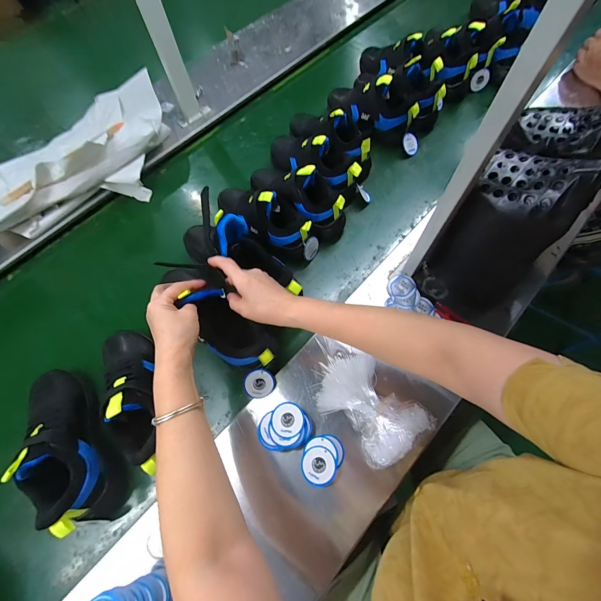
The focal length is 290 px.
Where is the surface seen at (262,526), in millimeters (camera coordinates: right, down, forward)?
(-65, 383, 487)

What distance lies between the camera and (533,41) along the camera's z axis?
8.11 inches

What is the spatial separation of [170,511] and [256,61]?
3.417ft

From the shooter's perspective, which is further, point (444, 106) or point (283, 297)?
point (444, 106)

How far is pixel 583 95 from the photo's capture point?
2.469 feet

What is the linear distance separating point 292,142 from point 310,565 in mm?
805

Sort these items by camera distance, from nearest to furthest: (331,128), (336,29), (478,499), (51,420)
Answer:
(478,499), (51,420), (331,128), (336,29)

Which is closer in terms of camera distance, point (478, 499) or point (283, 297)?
point (478, 499)

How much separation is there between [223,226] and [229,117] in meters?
0.491

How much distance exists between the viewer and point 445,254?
0.483 m

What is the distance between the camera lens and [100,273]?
23.68 inches

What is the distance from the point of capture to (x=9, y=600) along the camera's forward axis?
40.6 cm

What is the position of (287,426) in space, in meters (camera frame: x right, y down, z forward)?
(-0.020, 0.183, 0.418)

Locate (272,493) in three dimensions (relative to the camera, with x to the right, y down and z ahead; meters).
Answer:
(-0.051, 0.346, 0.515)

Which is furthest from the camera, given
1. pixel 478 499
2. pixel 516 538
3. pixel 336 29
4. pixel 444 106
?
pixel 336 29

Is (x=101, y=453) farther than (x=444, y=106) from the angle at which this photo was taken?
No

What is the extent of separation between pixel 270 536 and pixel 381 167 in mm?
789

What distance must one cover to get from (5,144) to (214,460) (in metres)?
2.556

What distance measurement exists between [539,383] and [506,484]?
0.105 metres

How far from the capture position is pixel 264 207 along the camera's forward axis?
52.0 cm

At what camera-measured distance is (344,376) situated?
43.8 cm

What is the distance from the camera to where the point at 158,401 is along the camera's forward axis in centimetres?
33.7

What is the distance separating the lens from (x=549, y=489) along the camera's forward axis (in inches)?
8.84
